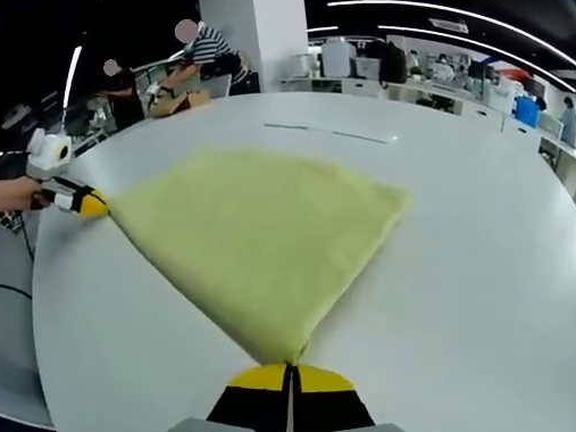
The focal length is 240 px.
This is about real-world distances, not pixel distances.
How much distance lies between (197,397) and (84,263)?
0.744 ft

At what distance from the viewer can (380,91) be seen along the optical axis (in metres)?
1.924

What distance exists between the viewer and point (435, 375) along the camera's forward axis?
3.51 inches

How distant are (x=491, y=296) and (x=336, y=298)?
0.117 metres

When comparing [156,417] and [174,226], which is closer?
[156,417]

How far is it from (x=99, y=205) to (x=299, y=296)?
33.4 cm

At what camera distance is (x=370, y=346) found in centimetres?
11.1

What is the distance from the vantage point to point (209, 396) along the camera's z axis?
0.320ft

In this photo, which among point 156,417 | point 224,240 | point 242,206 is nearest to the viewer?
point 156,417

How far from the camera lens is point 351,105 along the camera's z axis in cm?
69.1

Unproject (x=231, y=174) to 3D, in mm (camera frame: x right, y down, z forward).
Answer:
(-71, -54, 299)

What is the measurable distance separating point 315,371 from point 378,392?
4.0 centimetres

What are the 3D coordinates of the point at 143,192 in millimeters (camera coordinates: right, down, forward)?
(-215, -42, 316)

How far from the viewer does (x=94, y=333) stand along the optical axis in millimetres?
132

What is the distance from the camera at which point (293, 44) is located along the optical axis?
2.770 metres

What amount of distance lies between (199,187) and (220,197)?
52 mm

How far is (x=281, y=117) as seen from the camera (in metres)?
0.586

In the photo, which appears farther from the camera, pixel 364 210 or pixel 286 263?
pixel 364 210

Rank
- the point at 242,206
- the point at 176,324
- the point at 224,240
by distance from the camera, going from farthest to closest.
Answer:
the point at 242,206 > the point at 224,240 > the point at 176,324

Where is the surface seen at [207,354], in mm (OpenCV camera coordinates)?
(-48, 79, 119)

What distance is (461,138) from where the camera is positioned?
441 mm

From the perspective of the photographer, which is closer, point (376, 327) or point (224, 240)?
point (376, 327)

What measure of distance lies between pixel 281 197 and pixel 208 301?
124 mm
